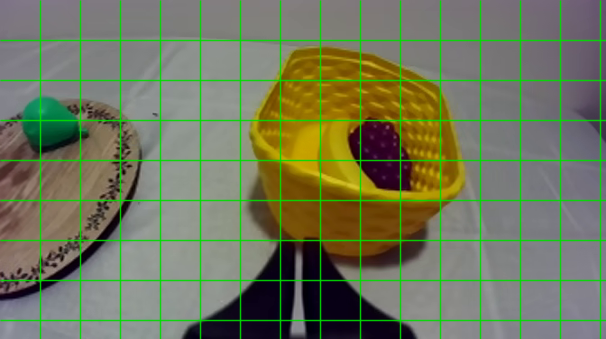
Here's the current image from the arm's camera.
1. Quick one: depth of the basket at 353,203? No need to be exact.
roughly 0.24 meters
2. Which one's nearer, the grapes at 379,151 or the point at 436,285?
the point at 436,285
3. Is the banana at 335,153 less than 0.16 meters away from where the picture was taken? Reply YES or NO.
NO
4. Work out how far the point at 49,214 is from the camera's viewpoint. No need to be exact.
roughly 0.29 meters
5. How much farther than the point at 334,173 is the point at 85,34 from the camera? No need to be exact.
roughly 0.22 meters
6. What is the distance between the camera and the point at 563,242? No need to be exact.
roughly 0.37 meters
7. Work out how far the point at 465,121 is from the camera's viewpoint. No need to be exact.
roughly 0.52 meters
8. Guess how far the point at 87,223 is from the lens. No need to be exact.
roughly 0.28 meters
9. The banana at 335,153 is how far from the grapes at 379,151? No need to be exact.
roughly 0.05 meters
